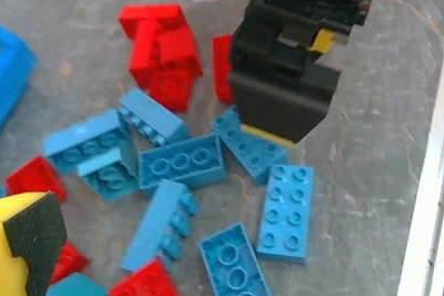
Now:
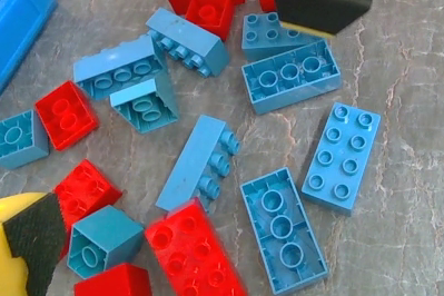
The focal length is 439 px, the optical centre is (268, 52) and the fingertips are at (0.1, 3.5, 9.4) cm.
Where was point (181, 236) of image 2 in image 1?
[143, 292]
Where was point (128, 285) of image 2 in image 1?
out of view
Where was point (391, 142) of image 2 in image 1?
[334, 194]
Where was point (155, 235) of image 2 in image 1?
[119, 293]
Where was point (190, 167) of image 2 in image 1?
[153, 228]
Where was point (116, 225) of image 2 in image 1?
[82, 291]
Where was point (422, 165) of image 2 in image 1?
[362, 212]
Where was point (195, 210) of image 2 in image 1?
[157, 268]
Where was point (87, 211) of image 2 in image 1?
[55, 279]
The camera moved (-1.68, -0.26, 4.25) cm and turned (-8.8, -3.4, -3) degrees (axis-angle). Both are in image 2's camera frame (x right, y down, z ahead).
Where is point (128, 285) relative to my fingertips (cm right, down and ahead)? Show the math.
Match in image 1: out of view, so can't triangulate
Depth ≈ 23.8 cm
Right of the camera ≈ -7.7 cm
Down from the camera ≈ 12.8 cm
From the fingertips = (right, down, depth) - fingertips = (-7.7, 12.8, 23.8) - (0.1, 3.5, 9.4) = (-7.8, 9.3, 14.4) cm
If I closed now, would that point be between the fingertips? no
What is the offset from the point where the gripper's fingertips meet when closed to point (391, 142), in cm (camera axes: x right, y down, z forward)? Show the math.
Match in image 1: (334, 194)
Lens distortion: small
With the camera's turn undone = (334, 194) rotated by (8.8, 3.4, 3) degrees = (352, 127)
Parallax in x = 352 - 391 = -39 px
Pixels from centre = 352 - 268 = 84 px
Depth = (focal length * move right - pixels from centre * move ahead) / parallax = (439 * (-1.68) - 84 * 4.25) / (-39) = (-737.52 - 357) / (-39) = -1094.52 / (-39) = 28.1 cm
Right of the camera = (x - centre x) * depth / focal length = (391 - 268) * 28.1 / 439 = 7.9 cm
Down from the camera = (y - centre y) * depth / focal length = (142 - 52) * 28.1 / 439 = 5.8 cm
From the fingertips = (right, down, depth) - fingertips = (7.9, 5.8, 28.1) - (0.1, 3.5, 9.4) = (7.8, 2.3, 18.7) cm
If I closed now, would that point be between the fingertips? no
